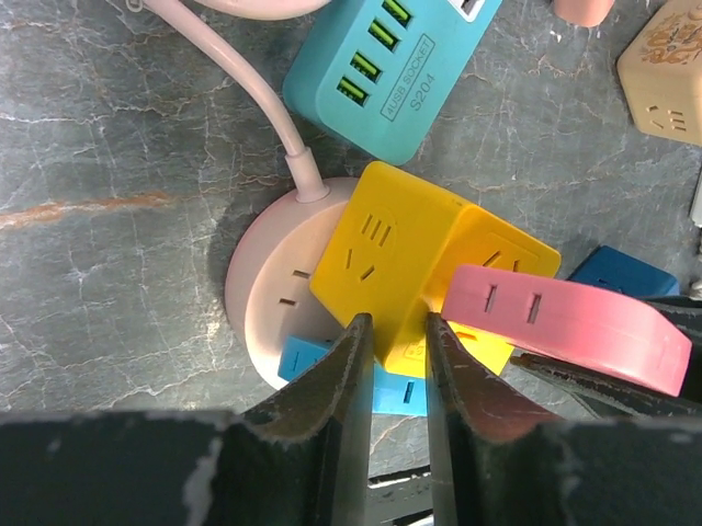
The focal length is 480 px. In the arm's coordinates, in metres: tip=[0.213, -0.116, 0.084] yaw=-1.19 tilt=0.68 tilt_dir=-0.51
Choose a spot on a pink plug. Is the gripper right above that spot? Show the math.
Pink plug: at (579, 323)
Going straight down, the gripper lands at: (372, 299)
Gap right in the image ~ 0.014 m
Gap up in the image ~ 0.025 m (measured parallel to the ground, though from here the point appears below the landing spot)
Image right, in the arm's axes = (cos(yaw), sin(yaw)) = (cos(-1.19), sin(-1.19)) = (0.372, -0.928)
Image up, in the arm's axes = (-sin(yaw), cos(yaw)) = (0.928, 0.372)
Move = gap right * image right + gap up * image up = 0.014 * (0.372, -0.928) + 0.025 * (0.928, 0.372) = (0.028, -0.004) m
New position = tip + move = (0.213, -0.116) + (0.028, -0.004) = (0.241, -0.120) m
Length of the move = sqrt(0.028**2 + (-0.004)**2) = 0.028 m
Lined up (within 0.02 m)? 0.028 >= 0.02, so no
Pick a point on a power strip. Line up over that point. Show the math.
Power strip: at (388, 48)
Going straight down, the gripper lands at: (372, 299)
Gap right in the image ~ 0.028 m
Gap up in the image ~ 0.076 m
Image right, in the arm's axes = (cos(yaw), sin(yaw)) = (cos(-1.19), sin(-1.19)) = (0.372, -0.928)
Image up, in the arm's axes = (-sin(yaw), cos(yaw)) = (0.928, 0.372)
Move = gap right * image right + gap up * image up = 0.028 * (0.372, -0.928) + 0.076 * (0.928, 0.372) = (0.081, 0.002) m
New position = tip + move = (0.213, -0.116) + (0.081, 0.002) = (0.294, -0.114) m
Length of the move = sqrt(0.081**2 + 0.002**2) = 0.081 m
Lined up before the move (within 0.02 m)? 0.081 >= 0.02, so no
